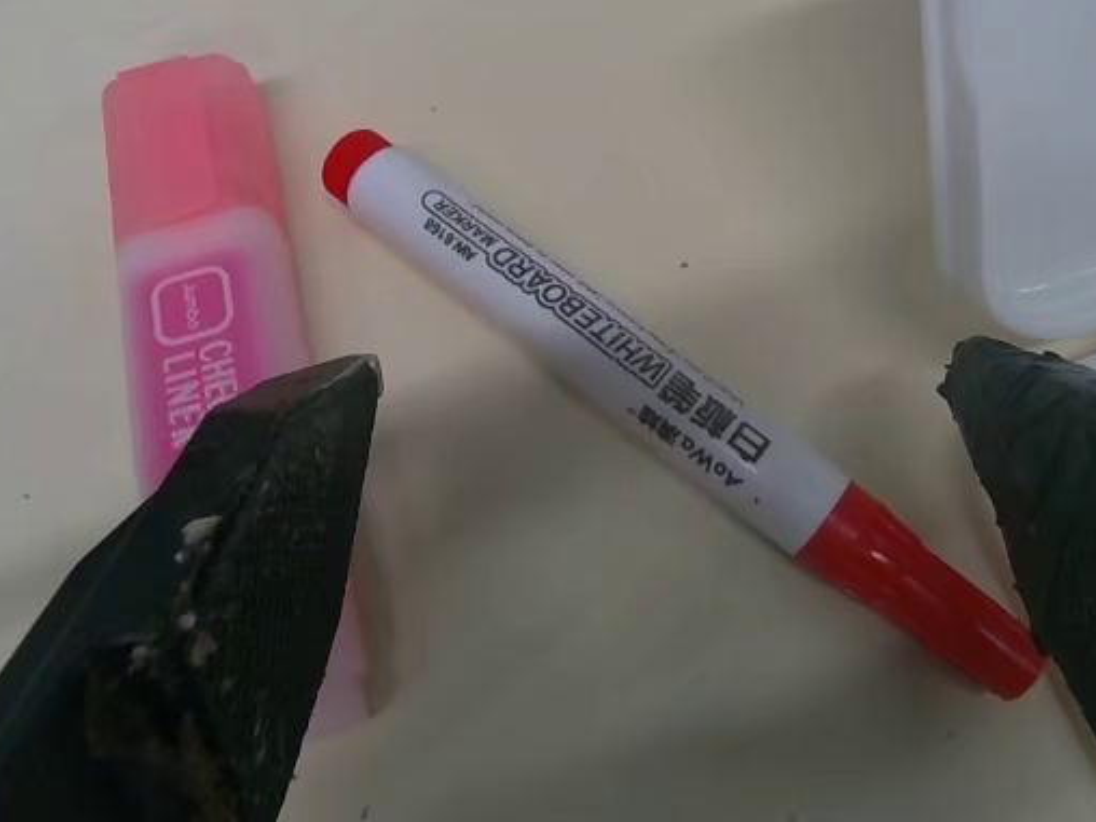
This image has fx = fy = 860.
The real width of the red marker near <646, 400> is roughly 13 mm.
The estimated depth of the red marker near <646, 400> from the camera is 119 mm.
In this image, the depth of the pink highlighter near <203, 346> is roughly 121 mm.
